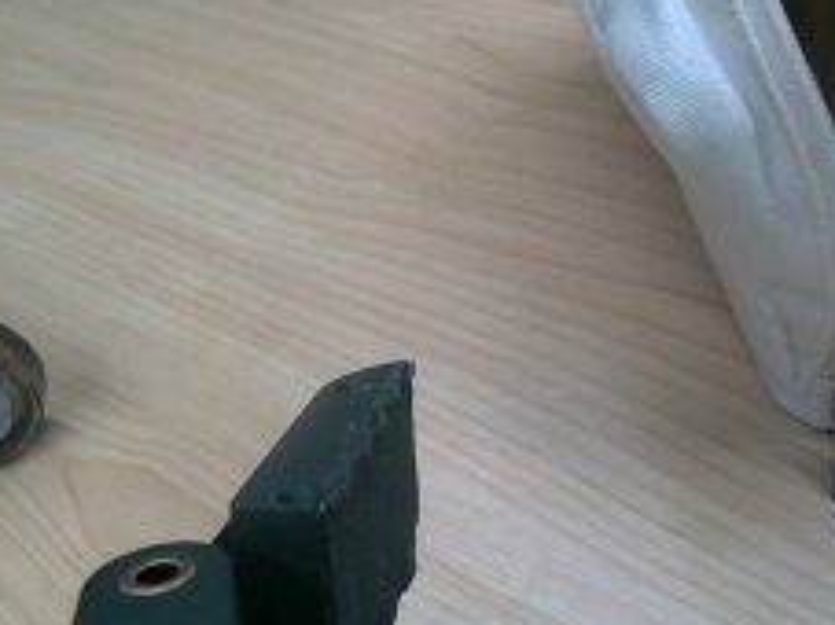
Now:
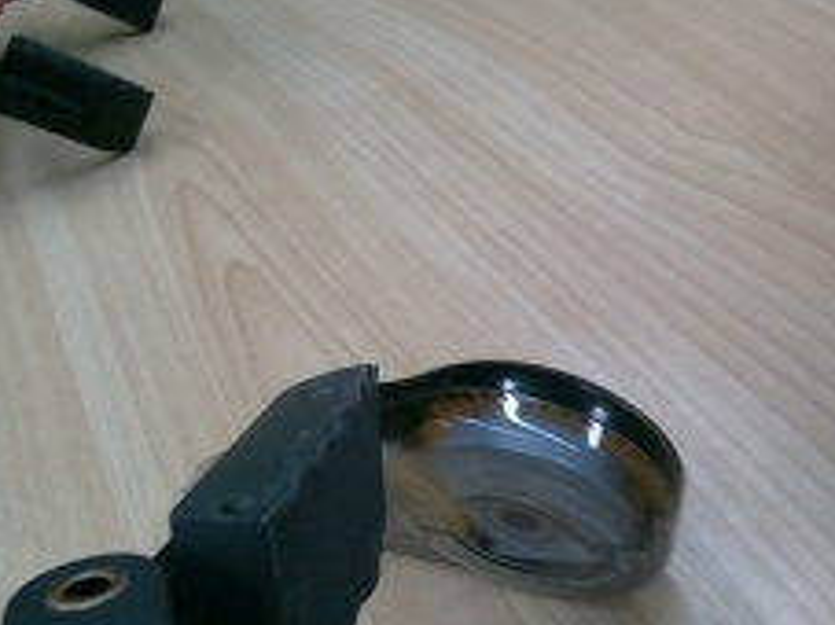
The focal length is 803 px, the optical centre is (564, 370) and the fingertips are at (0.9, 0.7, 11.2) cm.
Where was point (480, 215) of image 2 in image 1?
[175, 284]
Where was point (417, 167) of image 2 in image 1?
[107, 259]
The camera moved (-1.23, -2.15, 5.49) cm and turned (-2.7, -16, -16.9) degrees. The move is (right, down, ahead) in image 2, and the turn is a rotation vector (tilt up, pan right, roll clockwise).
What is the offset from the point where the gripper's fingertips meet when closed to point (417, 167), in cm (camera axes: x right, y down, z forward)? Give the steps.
Same point in image 1: (107, 259)
Lens distortion: small, but the shift is too small to rely on once the turn is undone
Depth by eye ≈ 23.5 cm
Right of the camera = (x - centre x) * depth / focal length = (417 - 564) * 23.5 / 803 = -4.3 cm
Down from the camera = (y - centre y) * depth / focal length = (167 - 370) * 23.5 / 803 = -5.9 cm
Offset = (right, down, depth) - fingertips = (-4.3, -5.9, 23.5) - (0.9, 0.7, 11.2) = (-5.2, -6.6, 12.3) cm
Would closing now pinch that exact spot? no
